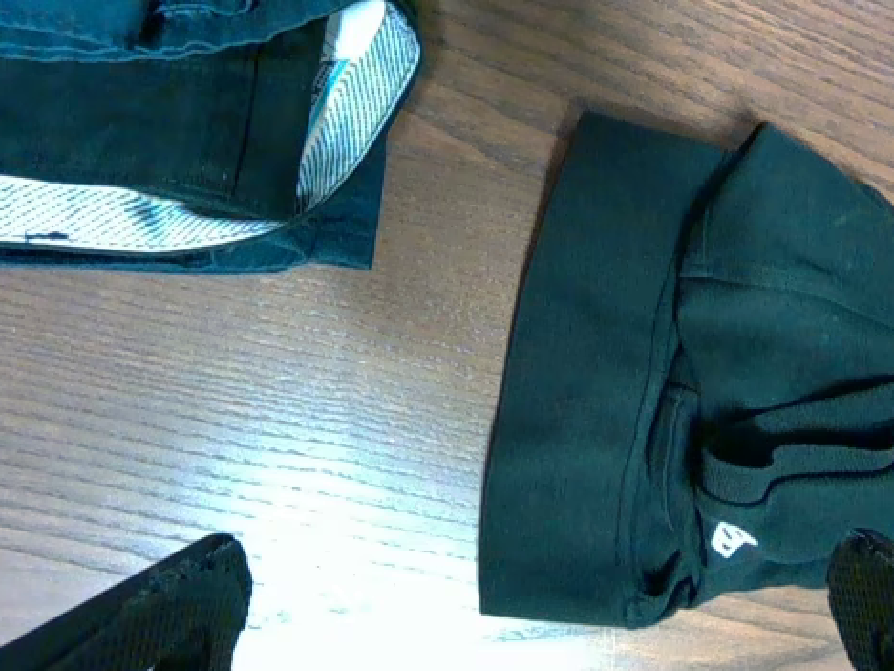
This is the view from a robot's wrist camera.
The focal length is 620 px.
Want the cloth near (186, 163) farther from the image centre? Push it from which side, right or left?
Right
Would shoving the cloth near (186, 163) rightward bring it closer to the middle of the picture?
Yes
